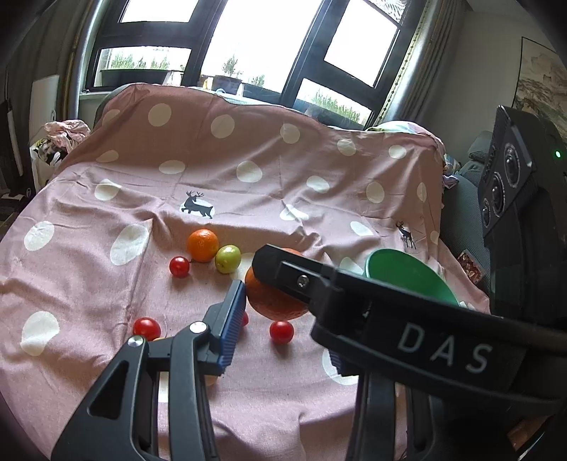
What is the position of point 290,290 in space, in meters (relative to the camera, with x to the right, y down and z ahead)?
(0.002, 0.023, 0.084)

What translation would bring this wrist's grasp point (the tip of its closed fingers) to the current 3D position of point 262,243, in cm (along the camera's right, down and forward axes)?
(-3.5, -1.7, 21.0)

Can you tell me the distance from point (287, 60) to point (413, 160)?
93.2 cm

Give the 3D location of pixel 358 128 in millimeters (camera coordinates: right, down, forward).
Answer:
(522, -730, 1356)

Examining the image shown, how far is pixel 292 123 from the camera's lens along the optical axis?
592mm

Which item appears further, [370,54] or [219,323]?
[370,54]

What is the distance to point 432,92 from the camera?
3.018 ft

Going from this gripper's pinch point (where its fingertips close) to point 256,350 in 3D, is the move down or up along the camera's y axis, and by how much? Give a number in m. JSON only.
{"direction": "down", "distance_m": 0.094}

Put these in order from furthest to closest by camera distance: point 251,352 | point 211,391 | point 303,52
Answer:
point 303,52
point 251,352
point 211,391

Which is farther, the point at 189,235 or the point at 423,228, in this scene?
the point at 423,228

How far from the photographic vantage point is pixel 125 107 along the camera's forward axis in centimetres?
38.9

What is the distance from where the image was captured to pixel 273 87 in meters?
1.084

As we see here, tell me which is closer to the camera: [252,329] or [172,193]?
[252,329]

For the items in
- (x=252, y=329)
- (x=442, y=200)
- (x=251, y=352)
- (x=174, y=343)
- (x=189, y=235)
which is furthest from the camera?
(x=442, y=200)

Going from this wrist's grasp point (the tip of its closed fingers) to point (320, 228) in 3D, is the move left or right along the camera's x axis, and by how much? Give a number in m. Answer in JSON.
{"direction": "right", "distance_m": 0.075}

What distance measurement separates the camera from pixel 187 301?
0.232 meters

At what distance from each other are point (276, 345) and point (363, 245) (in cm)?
30.1

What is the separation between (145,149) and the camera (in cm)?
44.8

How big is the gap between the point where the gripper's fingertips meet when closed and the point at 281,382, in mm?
132

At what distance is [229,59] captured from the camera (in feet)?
2.986

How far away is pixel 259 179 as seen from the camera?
1.674 feet

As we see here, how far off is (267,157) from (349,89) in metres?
1.030

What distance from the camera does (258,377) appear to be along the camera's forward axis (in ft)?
0.605

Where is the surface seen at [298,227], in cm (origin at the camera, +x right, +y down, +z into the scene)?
(2.4, -0.8, 37.2)

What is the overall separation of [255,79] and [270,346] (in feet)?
4.326

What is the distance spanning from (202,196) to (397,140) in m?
0.666
